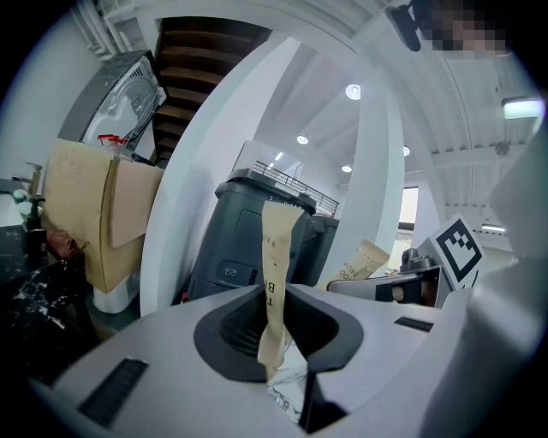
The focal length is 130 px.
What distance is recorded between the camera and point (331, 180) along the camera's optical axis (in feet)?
20.806

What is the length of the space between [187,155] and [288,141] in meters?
5.821

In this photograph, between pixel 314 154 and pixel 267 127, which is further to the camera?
pixel 314 154

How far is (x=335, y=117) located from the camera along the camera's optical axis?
3856 mm

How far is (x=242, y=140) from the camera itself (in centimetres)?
153.8

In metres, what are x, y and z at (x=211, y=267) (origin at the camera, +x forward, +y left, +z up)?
(0.562, 0.290, -0.227)

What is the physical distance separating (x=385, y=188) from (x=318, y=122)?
5.566 m

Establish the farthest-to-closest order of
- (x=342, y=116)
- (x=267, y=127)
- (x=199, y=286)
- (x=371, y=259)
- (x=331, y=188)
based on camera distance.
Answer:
(x=331, y=188)
(x=267, y=127)
(x=342, y=116)
(x=199, y=286)
(x=371, y=259)

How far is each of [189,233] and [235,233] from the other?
1.260ft

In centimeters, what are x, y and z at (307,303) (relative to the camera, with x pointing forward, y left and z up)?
(7.1, -2.2, -5.3)

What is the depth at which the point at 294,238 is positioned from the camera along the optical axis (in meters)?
0.701

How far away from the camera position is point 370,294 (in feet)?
0.349

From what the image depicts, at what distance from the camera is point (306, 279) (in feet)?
3.047

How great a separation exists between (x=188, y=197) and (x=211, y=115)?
1.250ft

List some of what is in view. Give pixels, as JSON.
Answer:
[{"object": "narrow tan packet", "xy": [279, 247]}]

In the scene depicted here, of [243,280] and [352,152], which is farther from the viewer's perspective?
[352,152]

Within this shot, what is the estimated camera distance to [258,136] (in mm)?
4901

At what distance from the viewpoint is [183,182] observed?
43.1 centimetres
